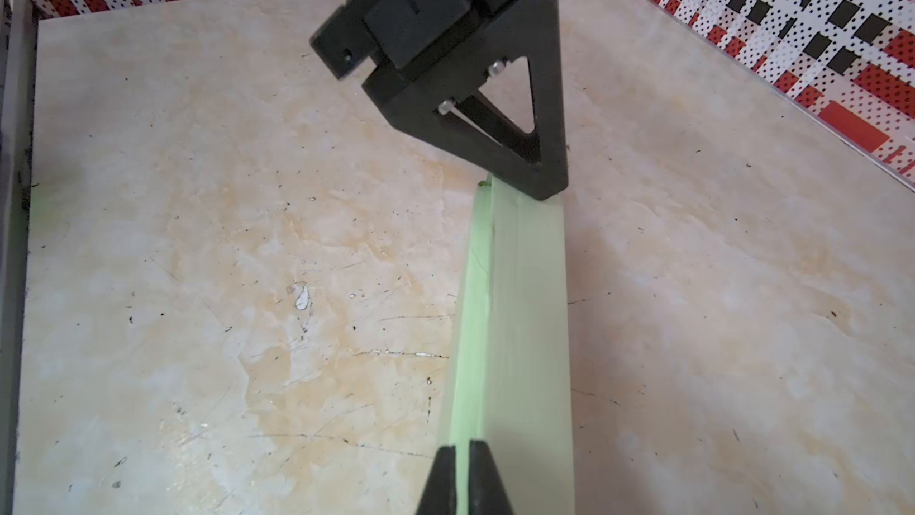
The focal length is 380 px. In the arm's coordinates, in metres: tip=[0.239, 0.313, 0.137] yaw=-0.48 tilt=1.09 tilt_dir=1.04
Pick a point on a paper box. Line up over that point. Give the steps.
Paper box: pixel (528, 335)
Going straight down, the gripper lands at: (432, 507)
Error right in the picture ~ 0.028 m
Error up in the picture ~ 0.043 m
Picture right, in the arm's axes = (cos(yaw), sin(yaw)) = (cos(-0.48), sin(-0.48)) = (0.887, -0.462)
Picture up, in the arm's axes = (-sin(yaw), cos(yaw)) = (0.462, 0.887)
Move = error right * picture right + error up * picture up = 0.028 * (0.887, -0.462) + 0.043 * (0.462, 0.887) = (0.045, 0.025) m
Goal = tip + move = (0.239, 0.313) + (0.045, 0.025) = (0.284, 0.338) m
Distance to move = sqrt(0.045**2 + 0.025**2) = 0.051 m
Lined up to begin with (within 0.02 m)? 0.051 >= 0.02, so no
